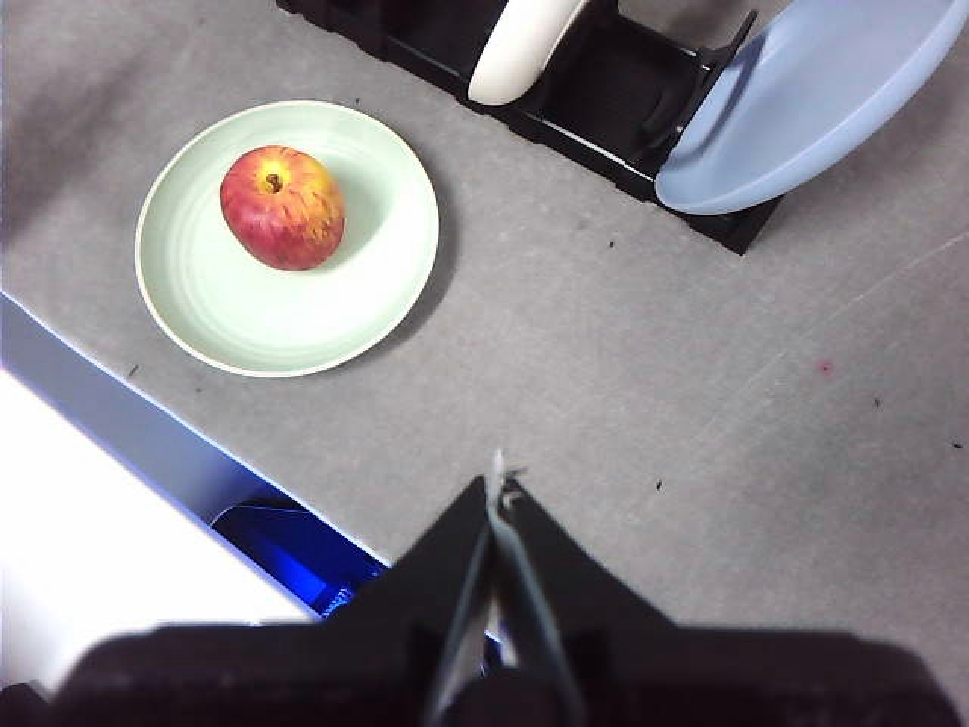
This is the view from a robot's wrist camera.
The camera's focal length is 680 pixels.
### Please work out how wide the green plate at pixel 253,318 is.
19.6 centimeters

